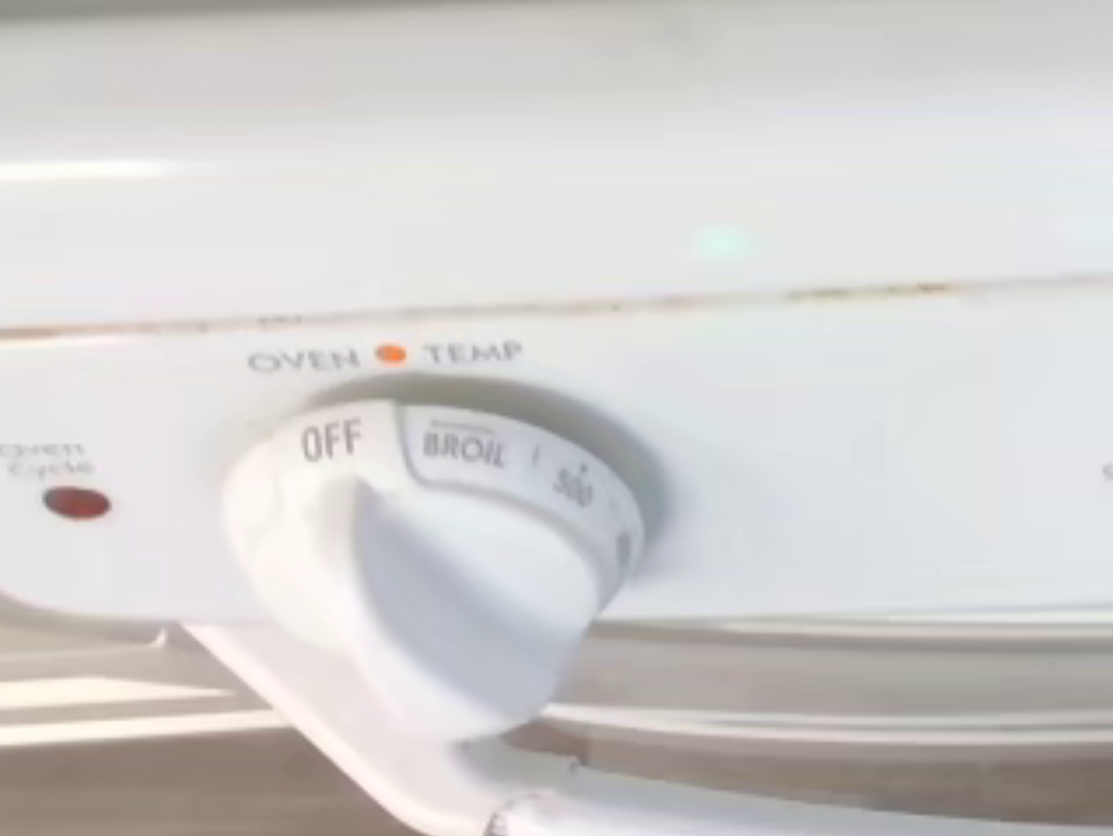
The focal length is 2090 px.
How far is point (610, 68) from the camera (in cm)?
25.4
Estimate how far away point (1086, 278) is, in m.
0.278
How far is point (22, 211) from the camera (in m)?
0.256
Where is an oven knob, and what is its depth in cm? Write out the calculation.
Location: (435, 536)
Endpoints: (291, 420), (576, 652)
Span in the image = sqrt((576 - 291)**2 + (652 - 420)**2) = 367 px
Physical span ~ 5.6 cm
Distance = focal length * physical span / span in the image = 2090 * 5.6 / 367 = 31.9 cm
